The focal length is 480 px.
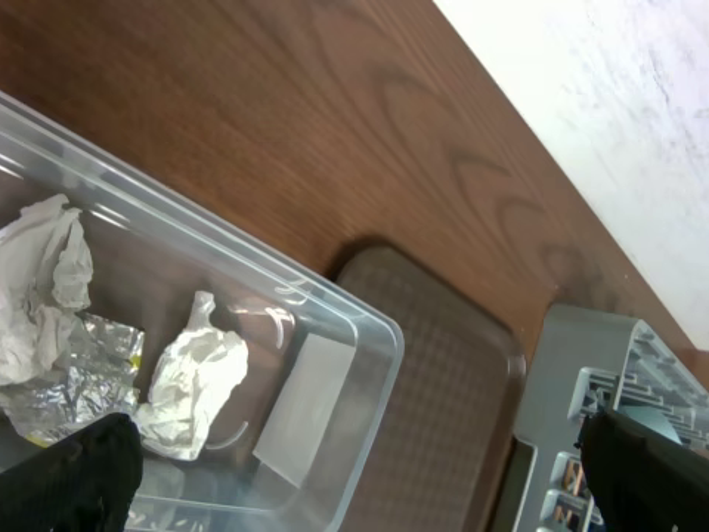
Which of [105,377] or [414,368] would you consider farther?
[414,368]

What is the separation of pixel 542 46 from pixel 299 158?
25.8 cm

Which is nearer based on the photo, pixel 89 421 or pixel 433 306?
pixel 89 421

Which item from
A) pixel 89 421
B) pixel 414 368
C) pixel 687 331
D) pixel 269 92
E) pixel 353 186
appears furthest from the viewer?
pixel 687 331

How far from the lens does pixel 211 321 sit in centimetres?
31.2

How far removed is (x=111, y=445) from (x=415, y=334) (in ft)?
1.202

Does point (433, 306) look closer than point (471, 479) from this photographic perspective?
Yes

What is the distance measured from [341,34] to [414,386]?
1.001ft

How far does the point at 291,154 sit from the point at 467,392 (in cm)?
30.3

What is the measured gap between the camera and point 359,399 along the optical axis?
0.946 feet

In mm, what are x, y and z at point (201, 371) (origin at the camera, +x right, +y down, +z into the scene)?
(-88, 61, 277)

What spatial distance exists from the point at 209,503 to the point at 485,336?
32.5 centimetres

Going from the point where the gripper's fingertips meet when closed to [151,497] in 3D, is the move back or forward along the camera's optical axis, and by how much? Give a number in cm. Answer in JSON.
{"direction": "forward", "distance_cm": 14.7}

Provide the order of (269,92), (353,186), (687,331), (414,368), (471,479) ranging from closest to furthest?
(269,92), (353,186), (414,368), (471,479), (687,331)

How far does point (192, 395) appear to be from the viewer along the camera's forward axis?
279 mm

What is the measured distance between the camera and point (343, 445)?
0.922 ft

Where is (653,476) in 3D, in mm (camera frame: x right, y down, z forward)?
(44, 31, 70)

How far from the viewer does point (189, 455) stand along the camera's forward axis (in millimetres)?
288

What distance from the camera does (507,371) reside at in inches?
21.20

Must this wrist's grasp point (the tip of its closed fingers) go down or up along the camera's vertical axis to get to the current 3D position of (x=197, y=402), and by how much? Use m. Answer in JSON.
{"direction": "down", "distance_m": 0.046}

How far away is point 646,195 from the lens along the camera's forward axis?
581mm

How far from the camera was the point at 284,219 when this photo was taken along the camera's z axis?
1.133 feet

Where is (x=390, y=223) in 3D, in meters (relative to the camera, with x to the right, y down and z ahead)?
(0.031, -0.036, 0.412)

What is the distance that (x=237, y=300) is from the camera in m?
0.323

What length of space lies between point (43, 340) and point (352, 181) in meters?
0.240

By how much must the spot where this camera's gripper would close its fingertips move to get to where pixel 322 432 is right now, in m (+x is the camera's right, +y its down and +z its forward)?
(-0.019, 0.068, 0.200)

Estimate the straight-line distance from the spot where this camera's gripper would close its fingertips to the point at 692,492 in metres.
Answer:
0.056
